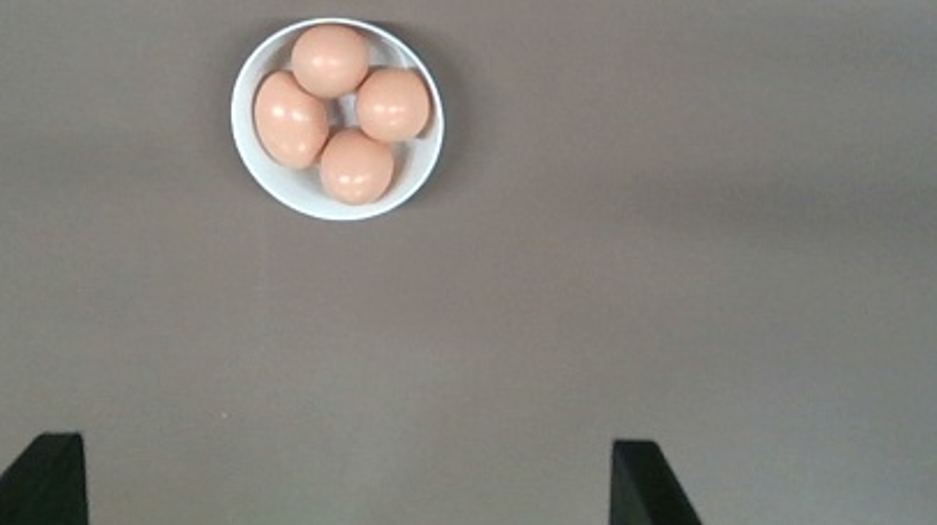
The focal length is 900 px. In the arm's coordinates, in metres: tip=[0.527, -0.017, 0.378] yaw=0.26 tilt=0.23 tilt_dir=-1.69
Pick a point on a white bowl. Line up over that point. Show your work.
White bowl: pixel (294, 186)
Spot straight below the gripper: (444, 27)
Gap right in the picture ≈ -0.086 m
Gap up in the picture ≈ -0.089 m
Picture right, in the arm's axes = (cos(yaw), sin(yaw)) = (cos(0.26), sin(0.26)) = (0.966, 0.257)
Picture up, in the arm's axes = (-sin(yaw), cos(yaw)) = (-0.257, 0.966)
Move = gap right × picture right + gap up × picture up = -0.086 × (0.966, 0.257) + (-0.089) × (-0.257, 0.966) = (-0.060, -0.108) m
Goal = tip + move = (0.527, -0.017) + (-0.060, -0.108) = (0.467, -0.125) m
Distance to move = √((-0.060)² + (-0.108)²) = 0.124 m
Lined up already (within 0.02 m)? 0.124 ≥ 0.02, so no
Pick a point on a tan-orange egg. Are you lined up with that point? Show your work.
Tan-orange egg: pixel (355, 163)
Spot straight below the gripper: (444, 27)
Gap right in the picture ≈ -0.048 m
Gap up in the picture ≈ -0.067 m
Picture right, in the arm's axes = (cos(yaw), sin(yaw)) = (cos(0.26), sin(0.26)) = (0.966, 0.257)
Picture up, in the arm's axes = (-sin(yaw), cos(yaw)) = (-0.257, 0.966)
Move = gap right × picture right + gap up × picture up = -0.048 × (0.966, 0.257) + (-0.067) × (-0.257, 0.966) = (-0.029, -0.077) m
Goal = tip + move = (0.527, -0.017) + (-0.029, -0.077) = (0.498, -0.094) m
Distance to move = √((-0.029)² + (-0.077)²) = 0.082 m
Lined up (within 0.02 m)? 0.082 ≥ 0.02, so no
